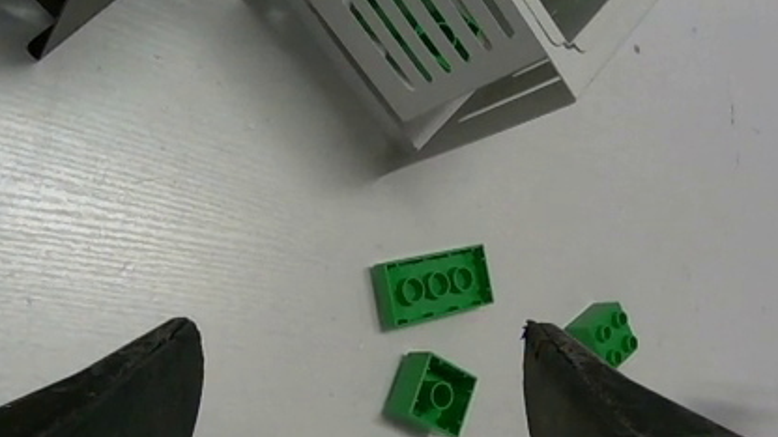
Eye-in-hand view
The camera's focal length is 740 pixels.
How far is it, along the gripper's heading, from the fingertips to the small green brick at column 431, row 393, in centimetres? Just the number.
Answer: 8.7
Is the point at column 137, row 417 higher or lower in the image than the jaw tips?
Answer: lower
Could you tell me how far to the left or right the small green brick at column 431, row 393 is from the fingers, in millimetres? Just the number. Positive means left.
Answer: -26
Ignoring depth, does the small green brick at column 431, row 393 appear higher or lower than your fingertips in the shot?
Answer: lower
